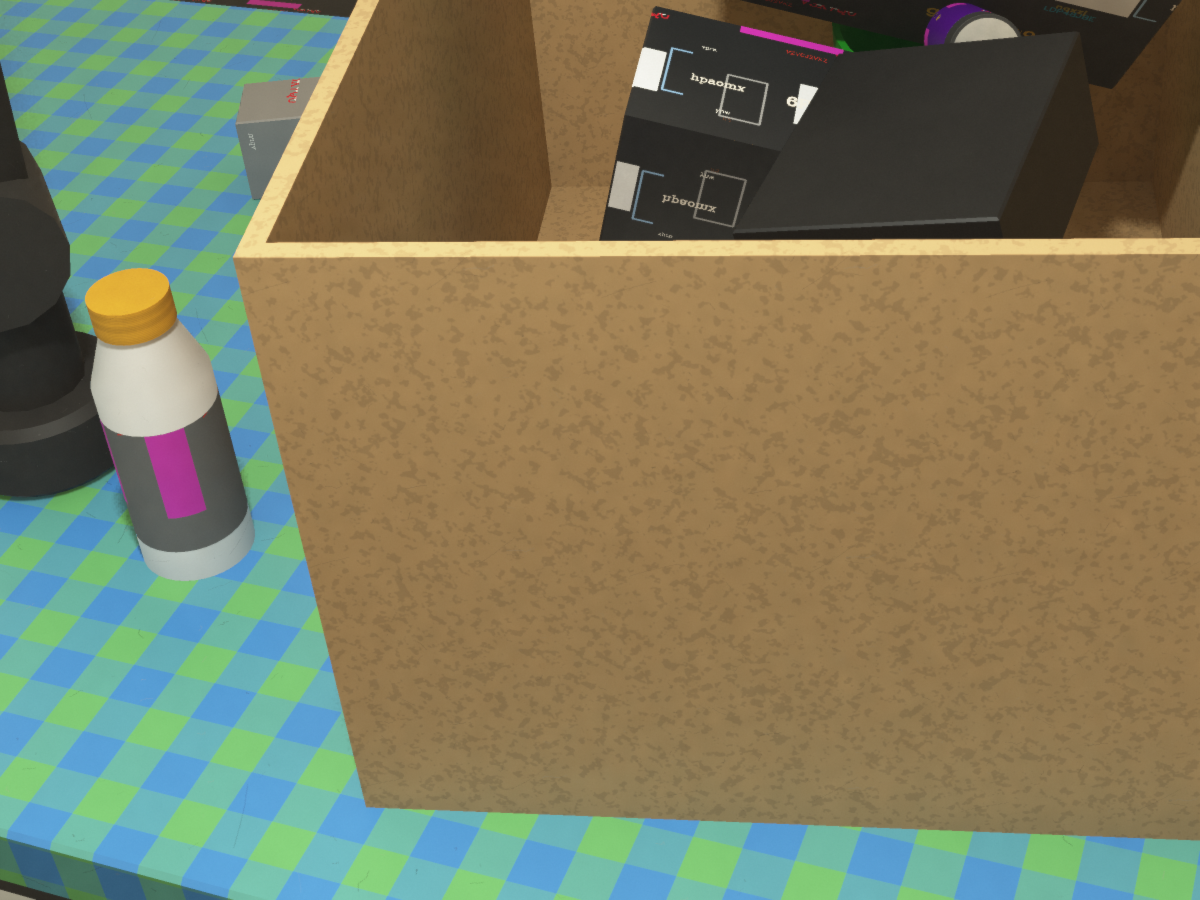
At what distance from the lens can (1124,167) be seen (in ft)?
2.955

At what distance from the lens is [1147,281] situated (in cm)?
48.0

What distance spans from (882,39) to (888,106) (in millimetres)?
208

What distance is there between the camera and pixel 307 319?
520mm

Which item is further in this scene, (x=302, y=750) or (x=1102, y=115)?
(x=1102, y=115)

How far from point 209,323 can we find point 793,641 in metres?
0.406

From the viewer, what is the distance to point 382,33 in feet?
2.066

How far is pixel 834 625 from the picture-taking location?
1.862 ft

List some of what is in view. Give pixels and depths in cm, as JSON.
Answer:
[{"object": "bottle", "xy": [166, 430], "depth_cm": 70.0}]

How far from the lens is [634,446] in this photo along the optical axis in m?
0.534

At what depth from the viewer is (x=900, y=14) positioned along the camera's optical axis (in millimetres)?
721

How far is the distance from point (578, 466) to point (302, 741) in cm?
19.1

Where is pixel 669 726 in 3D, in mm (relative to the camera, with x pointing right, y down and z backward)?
(22, 87, -604)

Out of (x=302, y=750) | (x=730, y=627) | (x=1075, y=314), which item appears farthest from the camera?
(x=302, y=750)

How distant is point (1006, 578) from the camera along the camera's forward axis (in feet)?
1.797

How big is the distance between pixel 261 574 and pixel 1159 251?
1.287 feet

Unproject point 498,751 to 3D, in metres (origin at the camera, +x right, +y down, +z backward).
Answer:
(-0.033, 0.097, -0.621)

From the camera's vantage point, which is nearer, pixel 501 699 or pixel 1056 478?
pixel 1056 478
